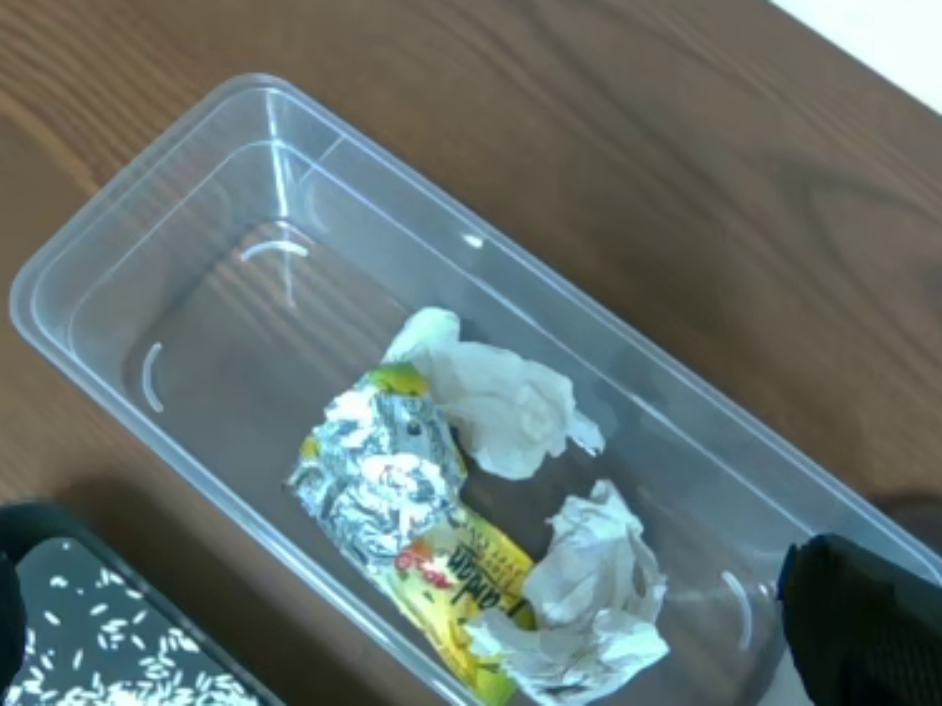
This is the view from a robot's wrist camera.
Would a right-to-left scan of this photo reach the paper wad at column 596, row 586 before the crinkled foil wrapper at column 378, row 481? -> Yes
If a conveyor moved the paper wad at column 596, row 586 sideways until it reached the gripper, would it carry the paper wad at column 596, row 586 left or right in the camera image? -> Left
